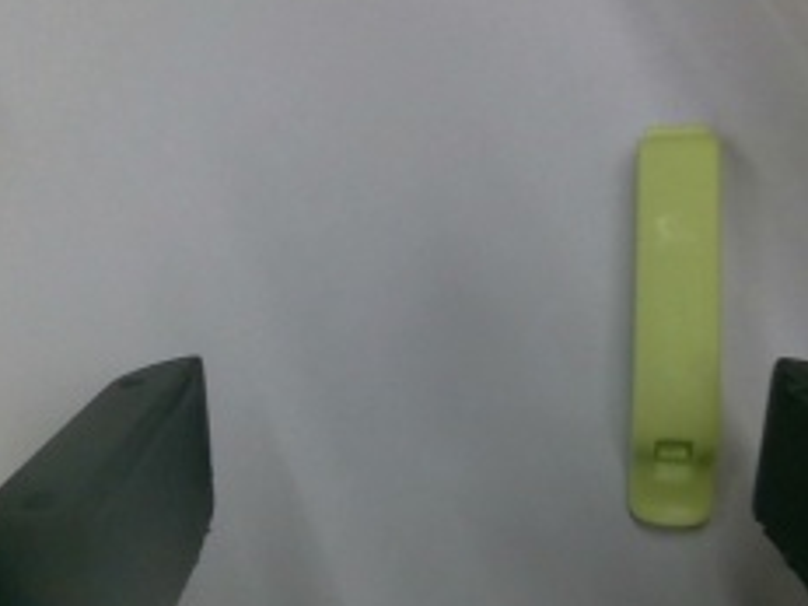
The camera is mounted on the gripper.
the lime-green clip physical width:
0.5 inches
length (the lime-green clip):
2.6 inches
